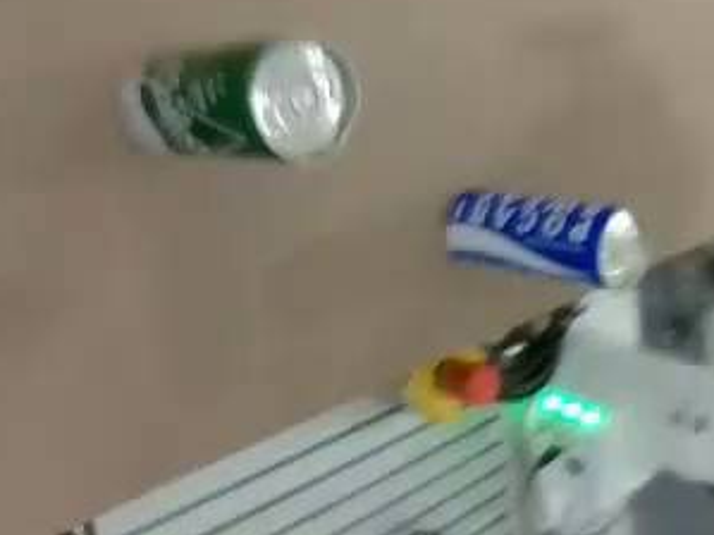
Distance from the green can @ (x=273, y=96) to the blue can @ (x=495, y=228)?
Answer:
25.4 centimeters
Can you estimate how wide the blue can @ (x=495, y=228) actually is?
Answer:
4.9 centimeters
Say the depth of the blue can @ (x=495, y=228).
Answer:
54.9 centimeters
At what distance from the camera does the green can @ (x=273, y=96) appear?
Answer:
32.0 centimeters
